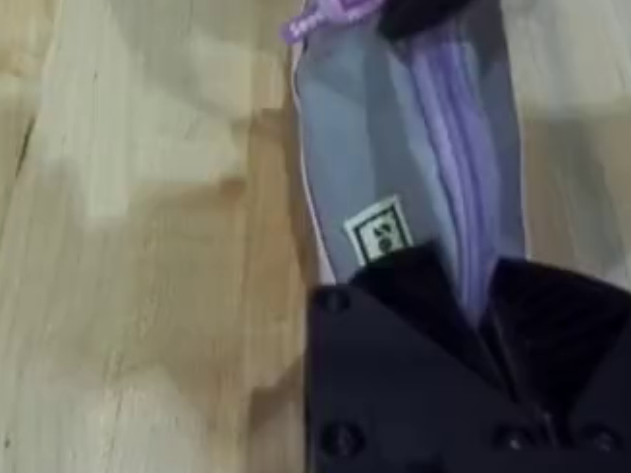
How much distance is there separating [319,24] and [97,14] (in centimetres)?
13.4

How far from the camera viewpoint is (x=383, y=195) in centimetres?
21.7

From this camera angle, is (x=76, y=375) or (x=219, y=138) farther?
(x=219, y=138)

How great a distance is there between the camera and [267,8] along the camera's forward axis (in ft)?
1.092

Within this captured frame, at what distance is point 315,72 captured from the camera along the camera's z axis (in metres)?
0.238

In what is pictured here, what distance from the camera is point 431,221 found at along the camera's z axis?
7.87 inches

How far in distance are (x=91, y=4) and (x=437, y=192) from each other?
0.673 ft

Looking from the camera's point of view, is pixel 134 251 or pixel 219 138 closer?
pixel 134 251

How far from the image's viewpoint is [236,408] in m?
0.248

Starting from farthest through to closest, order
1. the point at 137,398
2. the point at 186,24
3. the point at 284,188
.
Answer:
the point at 186,24 → the point at 284,188 → the point at 137,398

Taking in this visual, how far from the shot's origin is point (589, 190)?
31.2 centimetres

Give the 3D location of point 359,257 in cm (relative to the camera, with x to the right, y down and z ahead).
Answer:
(1.4, 0.7, 22.3)

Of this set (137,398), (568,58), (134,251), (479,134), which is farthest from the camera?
(568,58)

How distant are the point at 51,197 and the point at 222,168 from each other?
0.069 metres

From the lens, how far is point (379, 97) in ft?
0.719

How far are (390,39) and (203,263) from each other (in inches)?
4.38

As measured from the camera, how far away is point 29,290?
255mm

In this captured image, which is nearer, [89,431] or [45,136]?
[89,431]

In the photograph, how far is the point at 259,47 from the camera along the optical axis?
321 mm

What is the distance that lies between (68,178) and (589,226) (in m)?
0.217

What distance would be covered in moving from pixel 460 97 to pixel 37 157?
17.1cm

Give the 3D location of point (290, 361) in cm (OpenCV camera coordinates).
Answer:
(-0.9, 4.5, 25.8)

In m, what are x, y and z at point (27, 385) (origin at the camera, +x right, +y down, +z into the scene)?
(-0.098, 0.051, 0.241)
